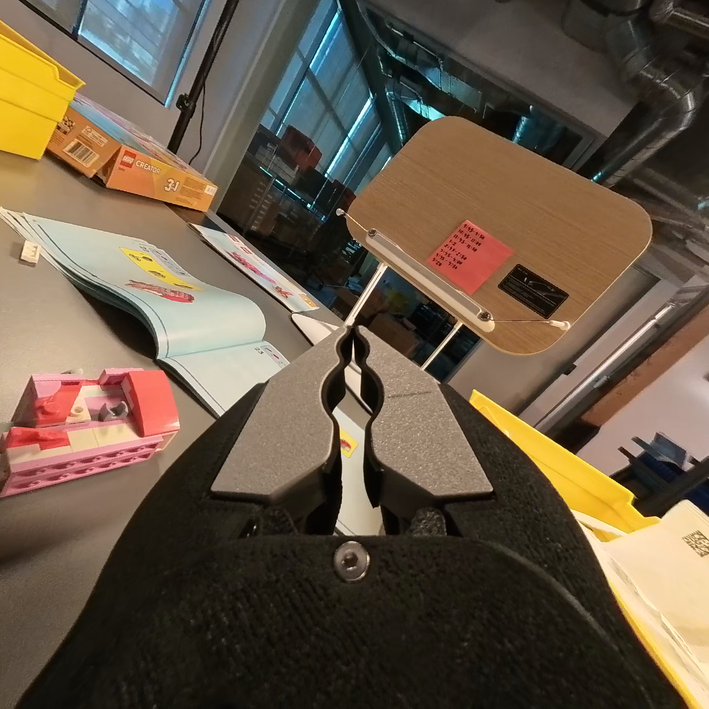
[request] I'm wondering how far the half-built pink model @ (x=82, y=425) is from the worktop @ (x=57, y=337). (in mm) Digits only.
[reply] 93
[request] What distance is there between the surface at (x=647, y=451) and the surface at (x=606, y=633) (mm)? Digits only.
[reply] 2615
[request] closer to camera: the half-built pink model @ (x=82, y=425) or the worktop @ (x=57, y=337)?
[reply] half-built pink model
